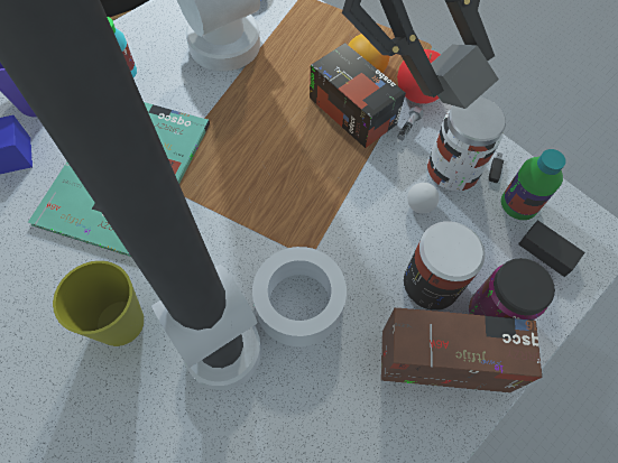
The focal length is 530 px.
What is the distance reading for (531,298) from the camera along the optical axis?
0.568 meters

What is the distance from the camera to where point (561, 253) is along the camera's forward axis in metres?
0.683

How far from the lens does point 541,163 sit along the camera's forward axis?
0.646 m

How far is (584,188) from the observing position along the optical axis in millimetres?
1696

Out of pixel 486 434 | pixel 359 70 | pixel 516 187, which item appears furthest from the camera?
pixel 359 70

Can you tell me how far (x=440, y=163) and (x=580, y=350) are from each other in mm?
1033

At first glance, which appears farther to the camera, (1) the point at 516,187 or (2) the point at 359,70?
(2) the point at 359,70

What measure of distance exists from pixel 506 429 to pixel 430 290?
0.943 metres

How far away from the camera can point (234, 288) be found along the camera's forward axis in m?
0.486

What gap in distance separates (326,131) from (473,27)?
0.412 metres

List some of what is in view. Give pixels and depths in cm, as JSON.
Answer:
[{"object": "bolt", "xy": [411, 121], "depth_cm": 78.6}, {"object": "box", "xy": [356, 94], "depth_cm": 73.2}, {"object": "block", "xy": [463, 74], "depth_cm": 39.2}]

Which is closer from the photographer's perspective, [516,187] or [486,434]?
[486,434]

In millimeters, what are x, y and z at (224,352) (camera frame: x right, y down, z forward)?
(-87, 126, 550)

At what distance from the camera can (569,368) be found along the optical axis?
4.714ft

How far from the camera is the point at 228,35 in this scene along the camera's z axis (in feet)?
2.642

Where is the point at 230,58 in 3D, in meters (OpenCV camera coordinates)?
(-0.122, -0.268, 0.815)

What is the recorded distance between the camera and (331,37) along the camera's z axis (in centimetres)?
88.0

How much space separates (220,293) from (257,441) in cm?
22.9
